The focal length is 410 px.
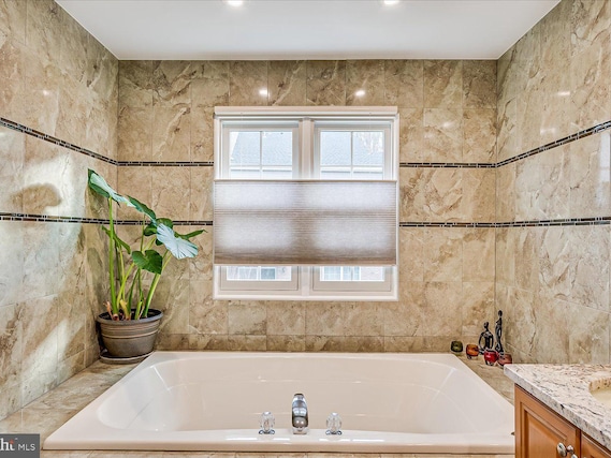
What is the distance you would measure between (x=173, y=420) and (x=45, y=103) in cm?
179

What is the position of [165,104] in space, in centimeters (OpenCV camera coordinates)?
(-92, -82, 269)

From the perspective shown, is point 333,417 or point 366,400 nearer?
point 333,417

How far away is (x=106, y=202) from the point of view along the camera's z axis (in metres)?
2.58

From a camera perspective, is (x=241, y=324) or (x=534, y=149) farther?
(x=241, y=324)

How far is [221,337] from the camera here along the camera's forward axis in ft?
8.80

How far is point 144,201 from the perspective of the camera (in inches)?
106

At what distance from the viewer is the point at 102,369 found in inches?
92.0

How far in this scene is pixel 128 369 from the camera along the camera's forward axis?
2350 mm

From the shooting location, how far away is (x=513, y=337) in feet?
7.90

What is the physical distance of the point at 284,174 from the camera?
278 centimetres

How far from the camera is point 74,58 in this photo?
88.1 inches

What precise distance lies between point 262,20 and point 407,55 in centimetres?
97

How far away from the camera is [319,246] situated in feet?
8.66

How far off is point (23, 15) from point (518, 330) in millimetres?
2998

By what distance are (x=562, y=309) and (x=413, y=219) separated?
99 cm

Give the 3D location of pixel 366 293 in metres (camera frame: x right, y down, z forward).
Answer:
(0.41, 0.44, 2.75)

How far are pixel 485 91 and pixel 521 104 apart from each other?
36 cm

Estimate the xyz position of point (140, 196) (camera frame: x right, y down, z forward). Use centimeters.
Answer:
(-109, -21, 270)

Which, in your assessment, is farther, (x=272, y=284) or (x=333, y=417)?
(x=272, y=284)

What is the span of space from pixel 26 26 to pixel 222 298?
176 cm
